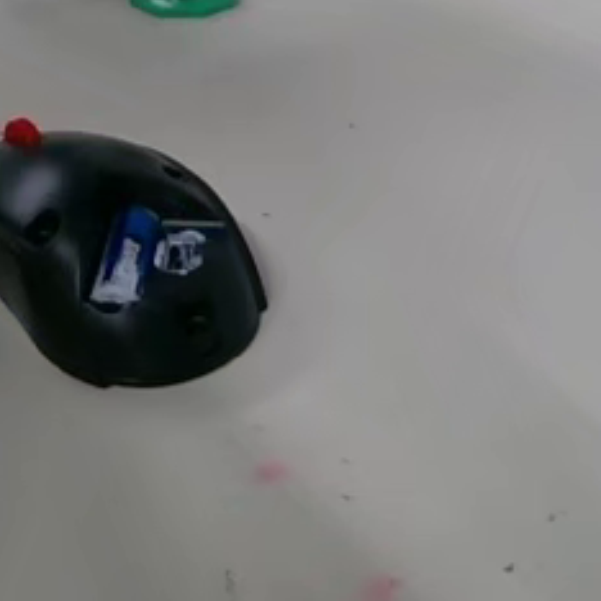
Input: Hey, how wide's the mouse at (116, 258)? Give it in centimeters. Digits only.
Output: 6
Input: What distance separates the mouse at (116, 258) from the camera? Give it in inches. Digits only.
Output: 10
